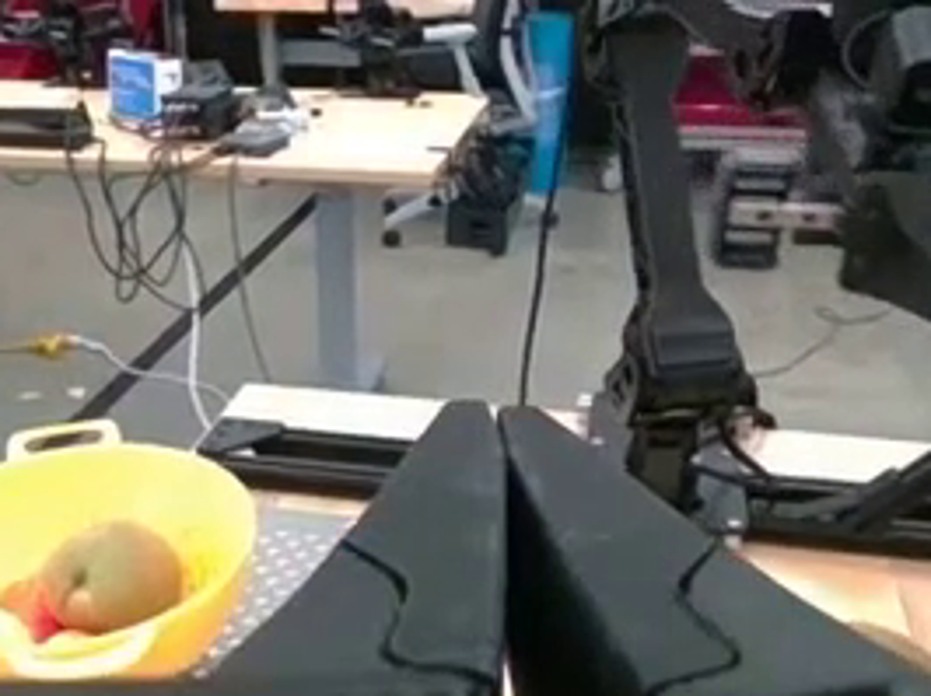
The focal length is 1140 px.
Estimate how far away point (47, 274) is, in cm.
375.1
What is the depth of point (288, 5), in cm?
455.1
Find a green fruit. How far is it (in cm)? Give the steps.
Location: (110, 578)
Opposite edges: (47, 604), (173, 550)
Apparent size = √((173 - 47)² + (604 - 550)²) = 137 px
True size ≈ 5.7 cm
Depth = focal length · true size / apparent size = 1140 · 5.7 / 137 = 47.4 cm
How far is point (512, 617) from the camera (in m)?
0.087
